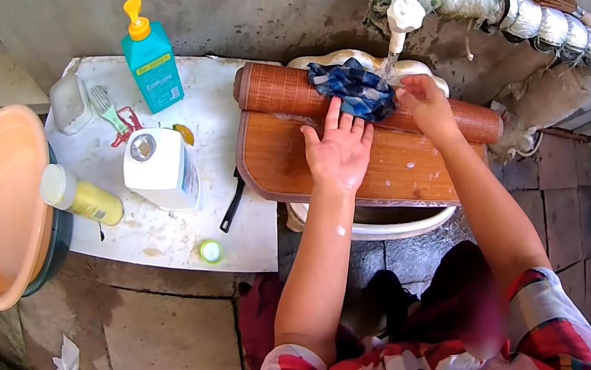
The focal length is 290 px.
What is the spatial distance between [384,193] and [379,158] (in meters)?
0.07

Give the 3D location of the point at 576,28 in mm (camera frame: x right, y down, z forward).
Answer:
(509, -282, 278)

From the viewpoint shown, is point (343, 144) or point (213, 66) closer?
point (343, 144)

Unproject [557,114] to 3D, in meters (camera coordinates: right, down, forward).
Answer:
(0.707, -0.179, 0.530)

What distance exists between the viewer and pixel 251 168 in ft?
1.63

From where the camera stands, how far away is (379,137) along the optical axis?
57.0 cm

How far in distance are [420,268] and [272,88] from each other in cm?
84.8

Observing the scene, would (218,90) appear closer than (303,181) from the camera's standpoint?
No

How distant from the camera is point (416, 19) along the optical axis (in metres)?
0.27

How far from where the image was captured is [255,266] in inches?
20.29

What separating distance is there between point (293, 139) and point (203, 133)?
0.19m

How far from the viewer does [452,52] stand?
542 millimetres

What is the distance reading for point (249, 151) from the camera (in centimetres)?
50.4

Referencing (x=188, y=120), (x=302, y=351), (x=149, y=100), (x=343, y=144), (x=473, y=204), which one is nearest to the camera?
(x=302, y=351)

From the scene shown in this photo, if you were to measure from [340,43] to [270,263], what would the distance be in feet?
1.52

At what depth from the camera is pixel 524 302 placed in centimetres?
23.5

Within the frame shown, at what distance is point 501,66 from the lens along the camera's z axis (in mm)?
558

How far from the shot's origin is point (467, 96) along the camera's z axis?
72.7cm

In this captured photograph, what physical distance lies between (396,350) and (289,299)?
0.15m

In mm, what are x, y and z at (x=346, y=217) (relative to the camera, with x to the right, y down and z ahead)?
(67, 44, 384)

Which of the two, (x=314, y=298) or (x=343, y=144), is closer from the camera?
(x=314, y=298)

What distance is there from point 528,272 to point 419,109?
11.04 inches

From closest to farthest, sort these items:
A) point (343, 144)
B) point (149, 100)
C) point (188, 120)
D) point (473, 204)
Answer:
point (473, 204), point (343, 144), point (149, 100), point (188, 120)
